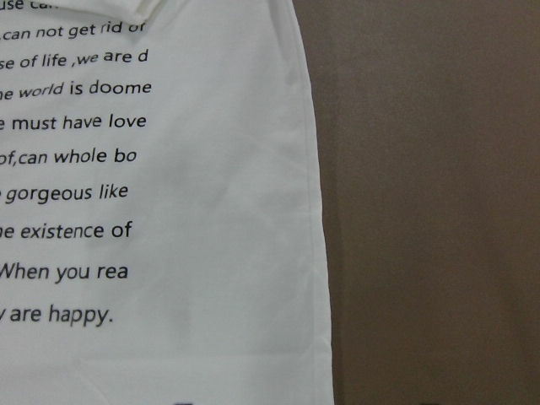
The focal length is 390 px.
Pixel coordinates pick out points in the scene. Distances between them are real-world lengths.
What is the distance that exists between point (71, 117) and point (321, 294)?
0.182m

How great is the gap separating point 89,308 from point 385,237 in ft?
0.528

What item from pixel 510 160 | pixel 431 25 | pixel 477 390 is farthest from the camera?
pixel 431 25

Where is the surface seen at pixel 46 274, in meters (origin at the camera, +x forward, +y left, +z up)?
(0.212, 0.122, -0.040)

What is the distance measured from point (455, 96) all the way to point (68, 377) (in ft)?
0.847

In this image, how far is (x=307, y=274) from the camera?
0.202 meters

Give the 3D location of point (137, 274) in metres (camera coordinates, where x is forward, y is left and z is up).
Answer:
(0.210, 0.072, -0.040)

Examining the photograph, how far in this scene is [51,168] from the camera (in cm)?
22.9

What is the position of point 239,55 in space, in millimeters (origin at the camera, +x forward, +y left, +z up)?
(242, 20, 91)

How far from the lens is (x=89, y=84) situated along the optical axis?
0.242m

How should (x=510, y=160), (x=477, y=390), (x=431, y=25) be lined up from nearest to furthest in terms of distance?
(x=477, y=390) < (x=510, y=160) < (x=431, y=25)

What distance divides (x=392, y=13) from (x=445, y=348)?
0.197m

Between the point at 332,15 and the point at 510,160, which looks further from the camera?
the point at 332,15

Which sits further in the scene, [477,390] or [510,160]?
[510,160]

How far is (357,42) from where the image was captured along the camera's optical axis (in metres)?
0.240

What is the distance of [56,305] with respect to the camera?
0.207m

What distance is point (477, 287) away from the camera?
0.644 ft

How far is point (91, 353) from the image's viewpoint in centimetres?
19.9

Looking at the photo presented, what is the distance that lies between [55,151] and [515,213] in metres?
0.261

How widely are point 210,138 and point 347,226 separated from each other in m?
0.093

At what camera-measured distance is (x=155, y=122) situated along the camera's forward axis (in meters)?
0.233

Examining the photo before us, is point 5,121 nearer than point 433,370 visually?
No

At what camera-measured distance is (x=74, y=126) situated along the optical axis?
0.236 meters
